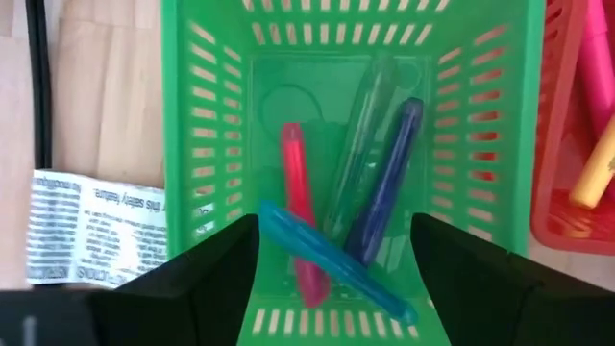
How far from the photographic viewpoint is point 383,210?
14.2 cm

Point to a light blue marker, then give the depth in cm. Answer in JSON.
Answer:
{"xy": [332, 261], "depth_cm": 13.4}

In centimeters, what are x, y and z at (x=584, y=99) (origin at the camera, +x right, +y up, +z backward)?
(12.7, 3.5, -14.2)

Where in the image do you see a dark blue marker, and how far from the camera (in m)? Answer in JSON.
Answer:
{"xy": [392, 173], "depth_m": 0.142}

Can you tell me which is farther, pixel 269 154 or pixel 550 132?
pixel 269 154

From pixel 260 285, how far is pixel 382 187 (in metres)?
0.078

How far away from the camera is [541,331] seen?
55mm

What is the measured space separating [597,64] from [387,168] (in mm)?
99

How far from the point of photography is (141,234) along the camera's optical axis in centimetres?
15.6

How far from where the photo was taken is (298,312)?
15.0 centimetres

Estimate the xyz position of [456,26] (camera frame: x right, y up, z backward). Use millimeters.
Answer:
(57, 58, -119)

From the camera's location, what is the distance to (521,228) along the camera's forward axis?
0.096 m

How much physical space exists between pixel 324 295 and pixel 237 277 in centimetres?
7.6

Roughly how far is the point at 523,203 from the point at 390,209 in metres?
0.056

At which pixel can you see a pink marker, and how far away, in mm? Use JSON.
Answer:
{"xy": [296, 183], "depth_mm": 147}

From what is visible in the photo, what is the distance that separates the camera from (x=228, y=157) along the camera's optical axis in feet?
0.439

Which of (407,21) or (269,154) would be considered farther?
(269,154)

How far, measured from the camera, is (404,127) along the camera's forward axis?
0.143m

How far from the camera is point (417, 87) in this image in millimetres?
146

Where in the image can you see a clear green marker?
(363, 144)

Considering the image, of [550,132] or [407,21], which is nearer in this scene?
[550,132]
